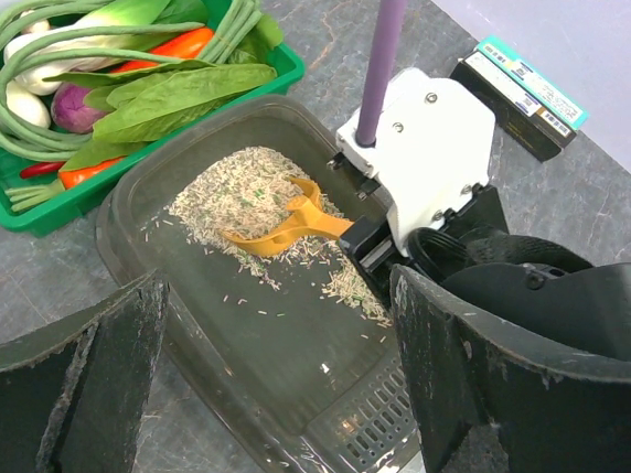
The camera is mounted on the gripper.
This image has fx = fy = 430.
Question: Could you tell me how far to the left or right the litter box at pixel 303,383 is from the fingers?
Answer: Right 21 millimetres.

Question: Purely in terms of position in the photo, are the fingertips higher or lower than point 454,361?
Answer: Higher.

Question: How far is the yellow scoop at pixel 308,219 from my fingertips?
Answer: 233 millimetres.

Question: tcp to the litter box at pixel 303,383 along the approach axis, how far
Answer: 73 millimetres.

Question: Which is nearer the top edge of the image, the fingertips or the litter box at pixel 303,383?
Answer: The fingertips.

